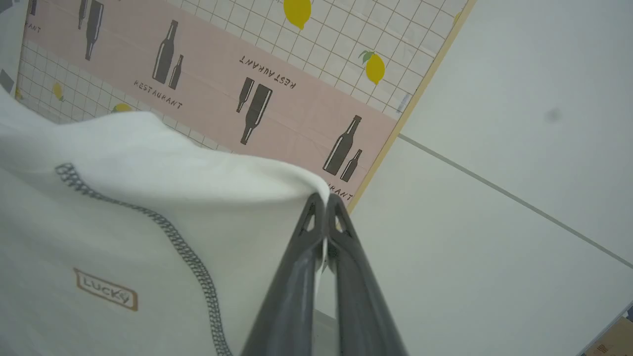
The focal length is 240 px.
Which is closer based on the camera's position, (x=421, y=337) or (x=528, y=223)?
(x=528, y=223)

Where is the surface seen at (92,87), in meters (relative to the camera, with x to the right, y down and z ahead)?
(-0.690, -0.280, 0.719)

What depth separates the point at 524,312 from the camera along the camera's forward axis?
93.0 centimetres

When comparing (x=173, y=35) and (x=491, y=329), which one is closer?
(x=173, y=35)

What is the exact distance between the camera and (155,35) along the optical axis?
26.15 inches

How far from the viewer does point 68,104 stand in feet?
2.434

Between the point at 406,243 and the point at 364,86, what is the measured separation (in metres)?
0.586

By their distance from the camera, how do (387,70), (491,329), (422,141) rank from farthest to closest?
(491,329), (422,141), (387,70)

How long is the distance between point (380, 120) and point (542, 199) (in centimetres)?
64.0

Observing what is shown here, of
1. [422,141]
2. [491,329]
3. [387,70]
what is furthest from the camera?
[491,329]

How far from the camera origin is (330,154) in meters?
0.707

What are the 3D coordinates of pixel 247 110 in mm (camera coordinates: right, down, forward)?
(-196, -193, 695)

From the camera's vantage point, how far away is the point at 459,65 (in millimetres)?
701

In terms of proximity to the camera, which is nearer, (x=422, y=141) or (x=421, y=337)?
(x=422, y=141)

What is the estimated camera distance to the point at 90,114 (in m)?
0.744

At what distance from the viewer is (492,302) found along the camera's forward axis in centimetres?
93.3

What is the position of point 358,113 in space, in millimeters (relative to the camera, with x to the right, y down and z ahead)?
(119, -178, 672)

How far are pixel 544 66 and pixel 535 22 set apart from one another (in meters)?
0.126

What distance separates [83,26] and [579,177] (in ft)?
5.282

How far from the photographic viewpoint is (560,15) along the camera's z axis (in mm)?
636

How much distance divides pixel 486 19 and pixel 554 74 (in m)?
0.262

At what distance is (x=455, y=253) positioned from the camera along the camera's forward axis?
0.894 metres

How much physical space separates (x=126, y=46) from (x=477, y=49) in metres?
1.018
